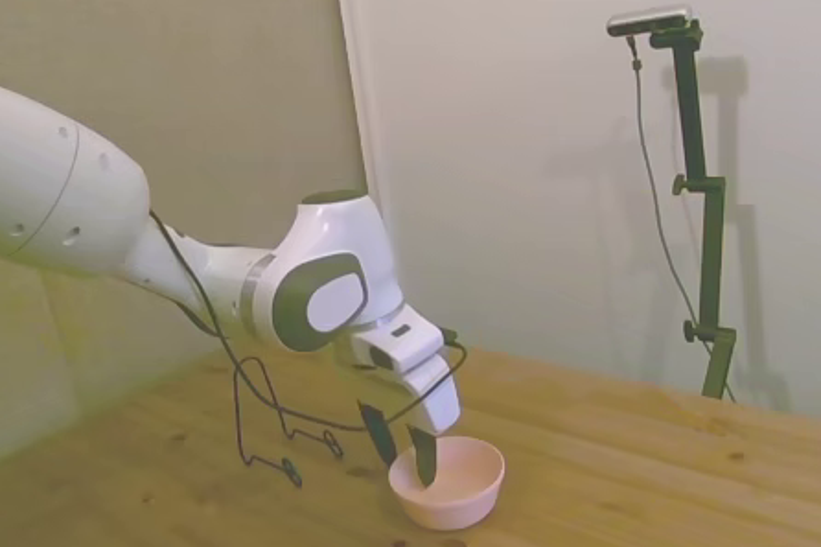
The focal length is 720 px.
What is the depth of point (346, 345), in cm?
75.2
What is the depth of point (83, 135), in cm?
50.5
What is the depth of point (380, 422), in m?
0.86
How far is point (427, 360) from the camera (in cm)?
73.5
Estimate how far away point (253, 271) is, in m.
0.68
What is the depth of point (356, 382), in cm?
82.5
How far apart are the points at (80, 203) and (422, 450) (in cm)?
45.7
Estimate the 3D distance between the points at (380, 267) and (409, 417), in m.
0.17
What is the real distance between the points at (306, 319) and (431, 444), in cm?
24.1
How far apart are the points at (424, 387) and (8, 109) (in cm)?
43.8
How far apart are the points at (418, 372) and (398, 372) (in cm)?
2.1
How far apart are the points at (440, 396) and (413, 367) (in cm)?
4.1
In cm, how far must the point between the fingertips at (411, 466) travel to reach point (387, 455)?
3.6
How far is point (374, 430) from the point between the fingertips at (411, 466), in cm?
6.1
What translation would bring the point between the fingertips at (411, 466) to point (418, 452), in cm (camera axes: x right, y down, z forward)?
0.9, -3.4, -5.4
